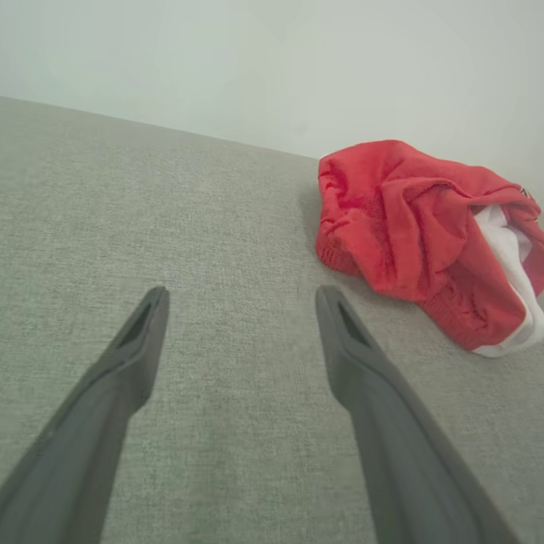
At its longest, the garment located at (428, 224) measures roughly 175mm.
